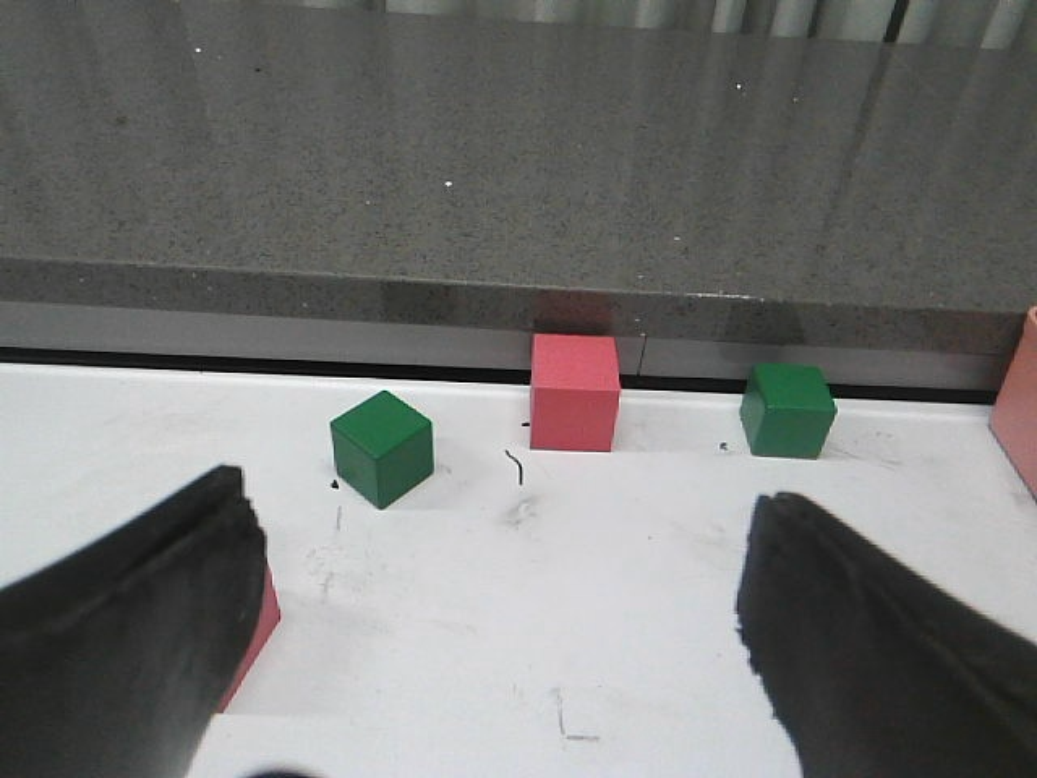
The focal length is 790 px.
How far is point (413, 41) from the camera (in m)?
0.968
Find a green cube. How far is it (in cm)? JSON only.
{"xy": [379, 438], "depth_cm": 50.7}
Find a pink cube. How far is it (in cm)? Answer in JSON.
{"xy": [574, 397], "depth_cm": 53.8}
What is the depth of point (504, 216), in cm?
64.5
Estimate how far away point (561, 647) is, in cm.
45.0
